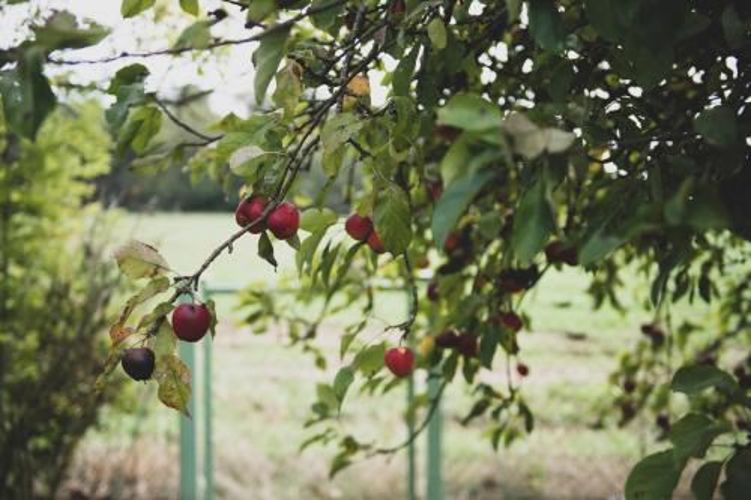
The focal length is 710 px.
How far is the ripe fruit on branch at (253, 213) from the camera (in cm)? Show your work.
Endpoints: (253, 194), (253, 234)
Actual size ≈ 4.7 cm
Apparent size = 234 - 194 = 40 px
Distance from the camera = focal length * actual size / apparent size = 710 * 4.7 / 40 = 83.4 cm
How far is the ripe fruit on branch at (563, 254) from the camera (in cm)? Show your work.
Endpoints: (544, 253), (577, 253)
Actual size ≈ 6.1 cm
Apparent size = 577 - 544 = 33 px
Distance from the camera = focal length * actual size / apparent size = 710 * 6.1 / 33 = 131.2 cm
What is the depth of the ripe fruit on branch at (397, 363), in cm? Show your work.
Endpoints: (400, 345), (400, 377)
Actual size ≈ 5.6 cm
Apparent size = 377 - 345 = 32 px
Distance from the camera = focal length * actual size / apparent size = 710 * 5.6 / 32 = 124.2 cm
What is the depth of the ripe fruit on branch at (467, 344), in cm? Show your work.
Endpoints: (467, 332), (467, 357)
Actual size ≈ 5.0 cm
Apparent size = 357 - 332 = 25 px
Distance from the camera = focal length * actual size / apparent size = 710 * 5.0 / 25 = 142.0 cm
